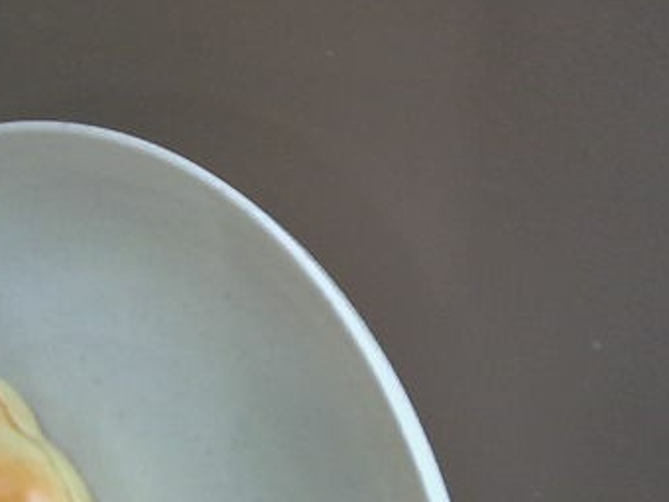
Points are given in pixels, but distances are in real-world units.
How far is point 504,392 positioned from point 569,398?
0.012m

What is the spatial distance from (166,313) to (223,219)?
26 millimetres

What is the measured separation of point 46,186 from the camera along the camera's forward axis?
0.645 feet

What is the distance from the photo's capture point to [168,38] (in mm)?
208

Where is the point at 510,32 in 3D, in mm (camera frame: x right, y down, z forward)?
(35, -44, 177)

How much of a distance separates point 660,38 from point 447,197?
51 millimetres

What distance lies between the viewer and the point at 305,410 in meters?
0.178

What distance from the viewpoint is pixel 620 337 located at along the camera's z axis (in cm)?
16.8

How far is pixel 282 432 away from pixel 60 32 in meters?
0.111

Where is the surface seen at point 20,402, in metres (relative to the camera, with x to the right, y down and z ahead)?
(-0.069, 0.033, 0.207)

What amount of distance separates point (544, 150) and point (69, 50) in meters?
0.116

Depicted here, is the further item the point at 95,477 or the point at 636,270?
the point at 95,477

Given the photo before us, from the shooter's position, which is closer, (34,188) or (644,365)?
(644,365)

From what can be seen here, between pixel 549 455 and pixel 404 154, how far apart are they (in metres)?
0.065

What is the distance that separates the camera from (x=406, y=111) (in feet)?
0.607

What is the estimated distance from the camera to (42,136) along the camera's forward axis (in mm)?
191

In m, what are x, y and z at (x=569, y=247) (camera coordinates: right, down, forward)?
(0.045, -0.001, 0.172)

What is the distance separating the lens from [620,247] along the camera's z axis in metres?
0.169

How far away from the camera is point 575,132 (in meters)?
0.172

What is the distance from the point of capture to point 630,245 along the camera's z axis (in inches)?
6.61

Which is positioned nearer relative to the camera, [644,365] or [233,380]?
[644,365]
